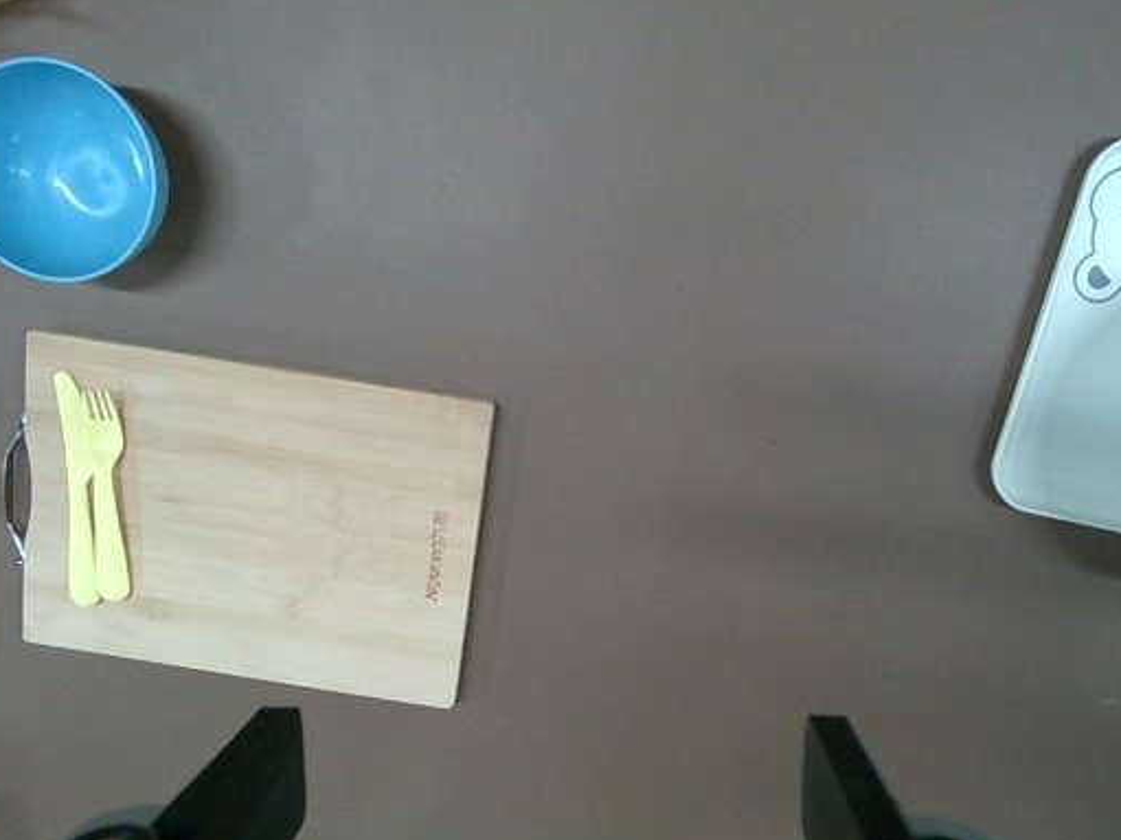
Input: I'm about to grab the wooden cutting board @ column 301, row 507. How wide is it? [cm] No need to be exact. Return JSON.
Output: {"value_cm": 33}
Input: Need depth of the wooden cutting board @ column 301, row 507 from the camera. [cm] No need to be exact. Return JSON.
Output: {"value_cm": 61}
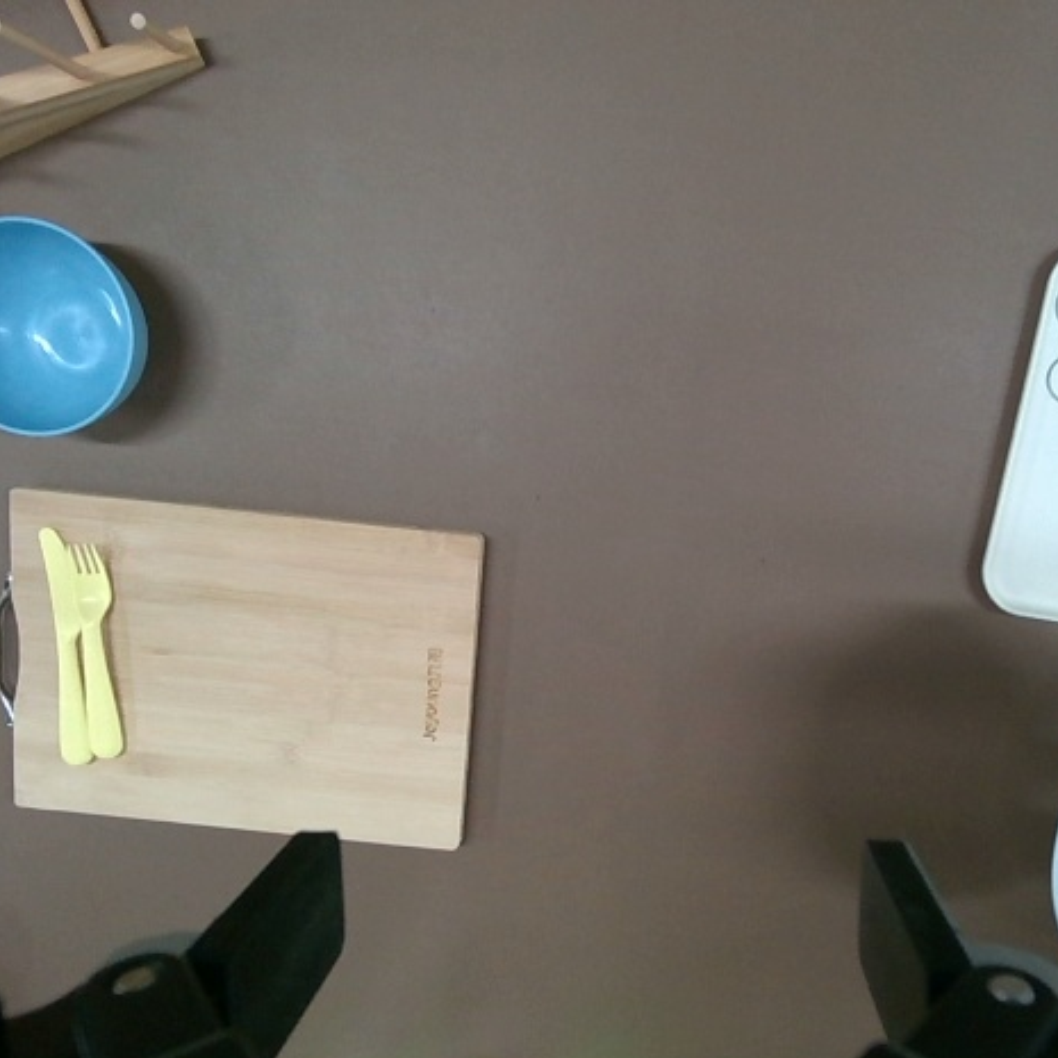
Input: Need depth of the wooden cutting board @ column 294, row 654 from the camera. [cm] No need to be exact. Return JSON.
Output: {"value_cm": 63}
